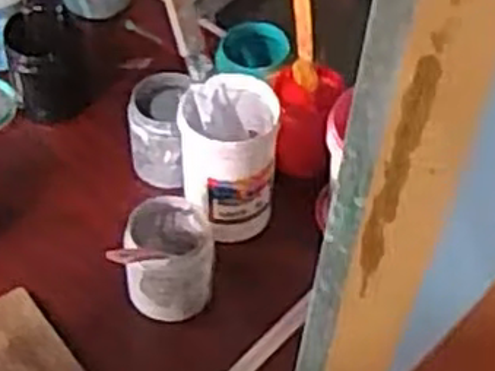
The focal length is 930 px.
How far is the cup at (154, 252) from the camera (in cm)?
90.8
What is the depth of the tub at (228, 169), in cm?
94.6
